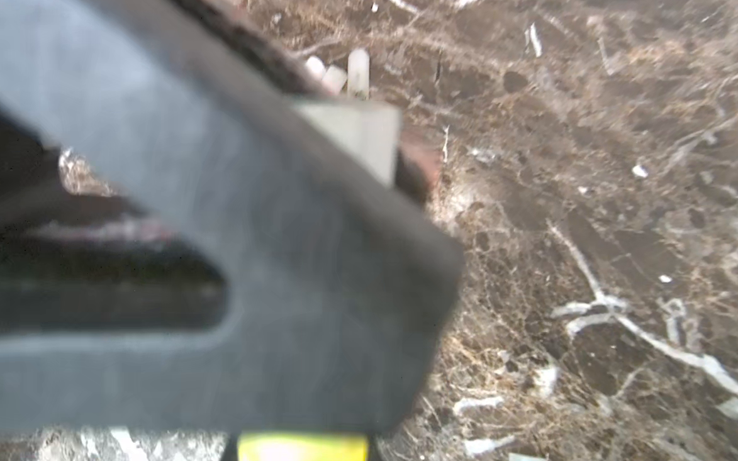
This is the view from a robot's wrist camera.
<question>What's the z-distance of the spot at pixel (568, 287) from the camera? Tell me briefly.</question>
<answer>Relative to the camera, the spot at pixel (568, 287) sits at a depth of 9.7 in.</answer>
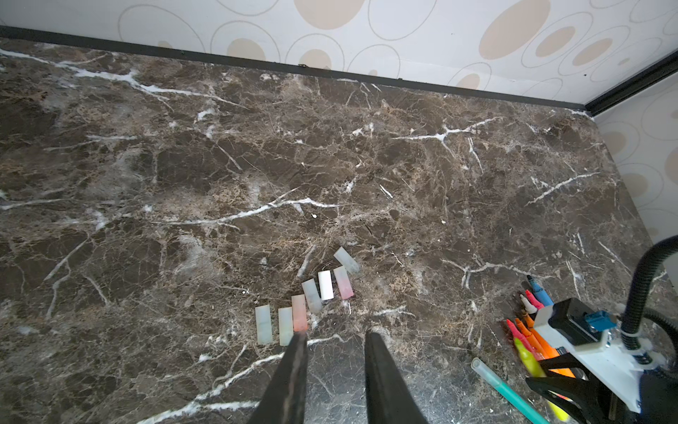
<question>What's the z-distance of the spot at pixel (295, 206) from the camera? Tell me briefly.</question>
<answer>Relative to the camera, the spot at pixel (295, 206) sits at a depth of 12.3 in.</answer>
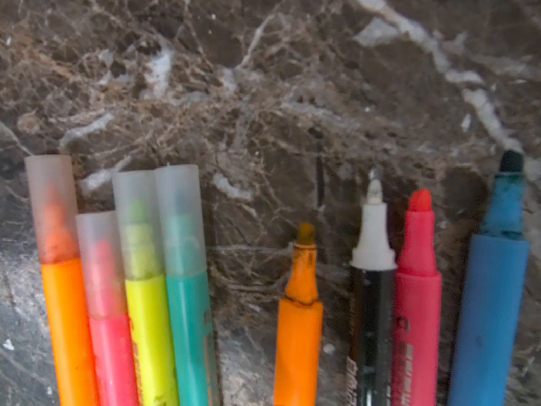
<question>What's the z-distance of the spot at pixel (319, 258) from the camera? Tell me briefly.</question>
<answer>Relative to the camera, the spot at pixel (319, 258) sits at a depth of 5.2 in.</answer>
